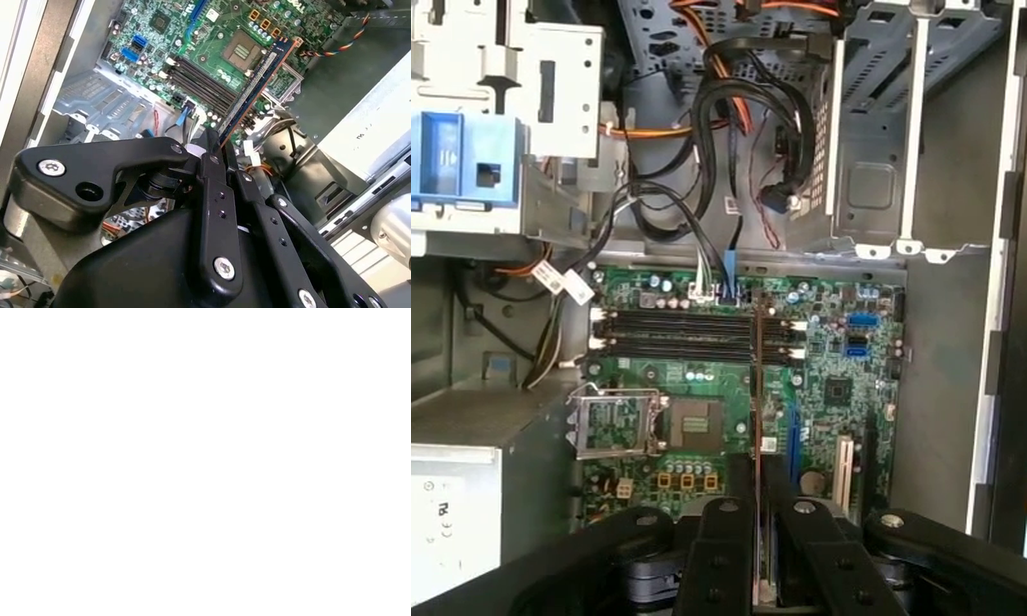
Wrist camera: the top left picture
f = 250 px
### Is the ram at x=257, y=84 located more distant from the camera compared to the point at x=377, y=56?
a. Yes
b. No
b

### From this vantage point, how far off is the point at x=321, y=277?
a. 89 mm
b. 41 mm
a

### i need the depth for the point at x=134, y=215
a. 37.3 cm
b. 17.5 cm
a

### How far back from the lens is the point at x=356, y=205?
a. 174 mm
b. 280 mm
b

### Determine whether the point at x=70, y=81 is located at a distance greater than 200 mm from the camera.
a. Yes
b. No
a

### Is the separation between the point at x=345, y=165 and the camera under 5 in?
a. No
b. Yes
a

